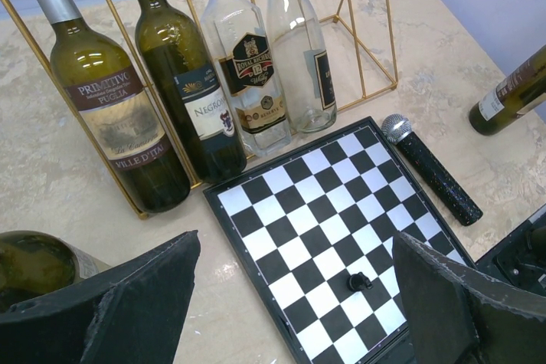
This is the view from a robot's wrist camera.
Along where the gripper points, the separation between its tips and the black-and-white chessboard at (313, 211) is 21.3 cm.
